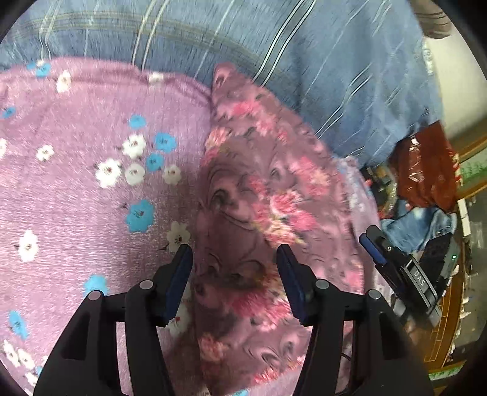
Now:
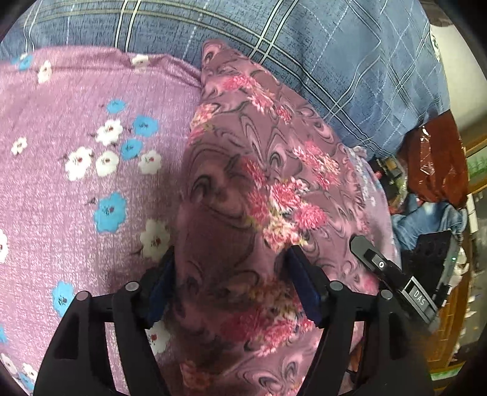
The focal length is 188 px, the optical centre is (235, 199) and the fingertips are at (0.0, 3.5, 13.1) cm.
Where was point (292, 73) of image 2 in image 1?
[290, 93]
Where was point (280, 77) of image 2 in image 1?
[280, 98]
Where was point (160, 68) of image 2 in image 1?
[173, 85]
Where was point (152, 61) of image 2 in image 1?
[167, 79]
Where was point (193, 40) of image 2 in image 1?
[204, 62]
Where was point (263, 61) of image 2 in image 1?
[266, 82]
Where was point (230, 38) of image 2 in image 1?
[238, 62]
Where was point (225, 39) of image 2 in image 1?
[233, 62]
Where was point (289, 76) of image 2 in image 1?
[288, 96]
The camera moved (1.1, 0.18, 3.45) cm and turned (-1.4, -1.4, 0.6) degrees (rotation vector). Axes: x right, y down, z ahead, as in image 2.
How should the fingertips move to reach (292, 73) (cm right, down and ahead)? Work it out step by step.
Same point in image 1: (290, 93)
Lens distortion: too large to triangulate
Estimated depth ≈ 19.4 cm
Right of the camera ≈ 7.4 cm
Down from the camera ≈ -16.2 cm
Offset = (right, down, depth) - fingertips = (7.4, -16.2, 19.4) - (0.0, 3.5, 13.1) = (7.4, -19.7, 6.3) cm
Is that point where the fingertips would close? no
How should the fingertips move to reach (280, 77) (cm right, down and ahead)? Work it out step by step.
Same point in image 1: (280, 98)
Lens distortion: too large to triangulate
Estimated depth ≈ 19.9 cm
Right of the camera ≈ 5.8 cm
Down from the camera ≈ -15.6 cm
Offset = (right, down, depth) - fingertips = (5.8, -15.6, 19.9) - (0.0, 3.5, 13.1) = (5.8, -19.1, 6.8) cm
Is that point where the fingertips would close? no
